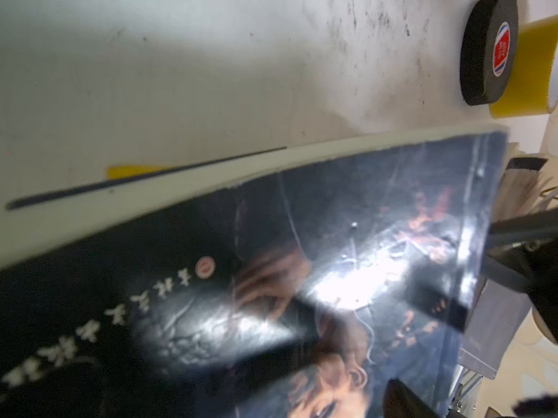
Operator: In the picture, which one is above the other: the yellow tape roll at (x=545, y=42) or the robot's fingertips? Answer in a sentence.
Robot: In the picture, the yellow tape roll at (x=545, y=42) is above the robot's fingertips.
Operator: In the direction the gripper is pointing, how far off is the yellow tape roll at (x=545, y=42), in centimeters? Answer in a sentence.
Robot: I'd say 25.8 cm.
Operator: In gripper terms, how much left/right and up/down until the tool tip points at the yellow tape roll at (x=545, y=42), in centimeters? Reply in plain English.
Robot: Needs 28.2 cm to the right and 13.2 cm up to point at the yellow tape roll at (x=545, y=42).
